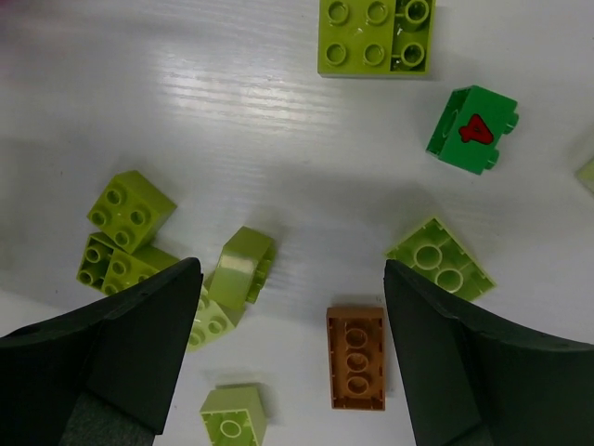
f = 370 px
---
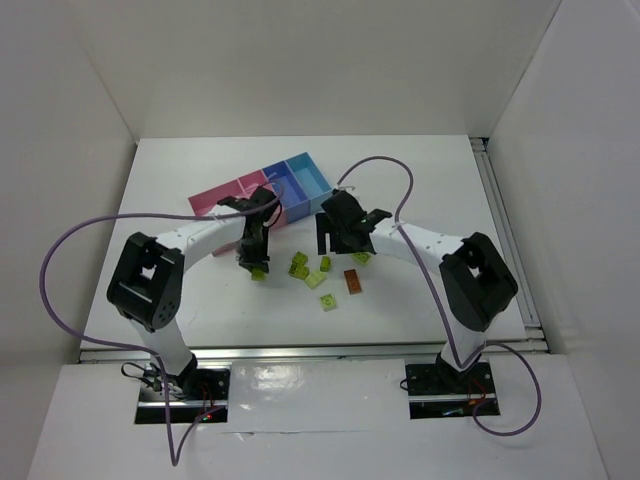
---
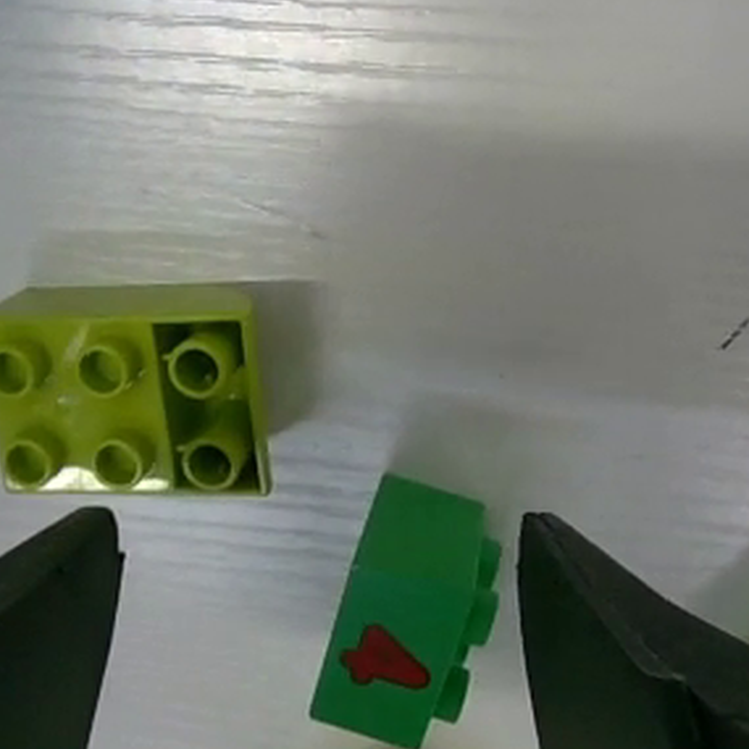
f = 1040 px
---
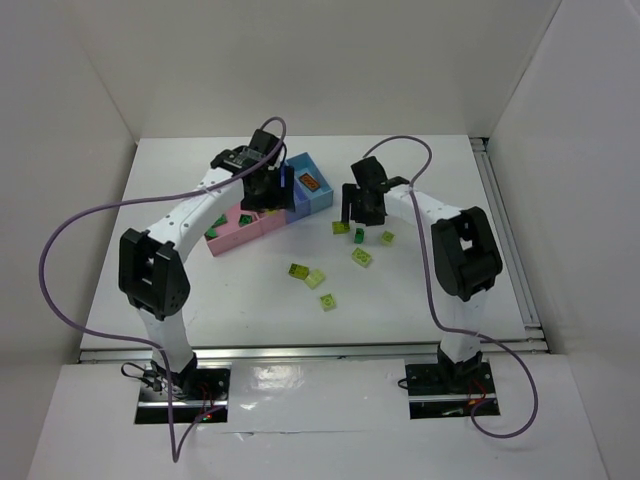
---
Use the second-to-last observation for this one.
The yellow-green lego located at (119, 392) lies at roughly 16.3 cm from the camera.
